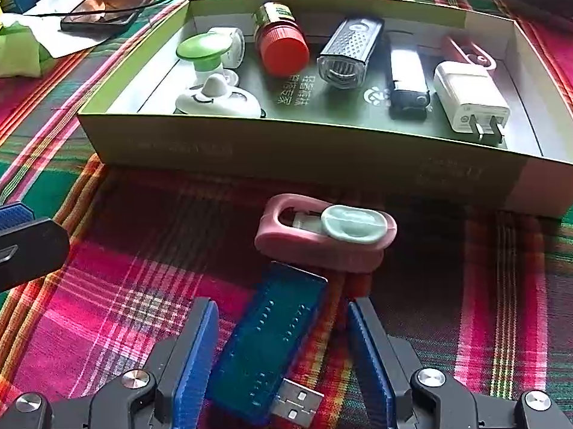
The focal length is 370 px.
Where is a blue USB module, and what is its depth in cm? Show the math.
Location: (258, 352)
Opposite edges: (235, 326), (295, 354)
Span in pixels = √((295 − 235)² + (354 − 326)²) = 66 px
Actual span ≈ 2.1 cm
Depth = focal length × actual span ÷ span in pixels = 370 × 2.1 ÷ 66 = 11.8 cm
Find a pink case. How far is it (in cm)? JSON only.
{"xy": [279, 241], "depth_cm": 13.0}
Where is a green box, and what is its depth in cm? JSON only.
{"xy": [322, 136], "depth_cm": 13.9}
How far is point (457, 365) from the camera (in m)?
0.112
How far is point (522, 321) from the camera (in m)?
0.117
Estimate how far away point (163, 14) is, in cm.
32.2
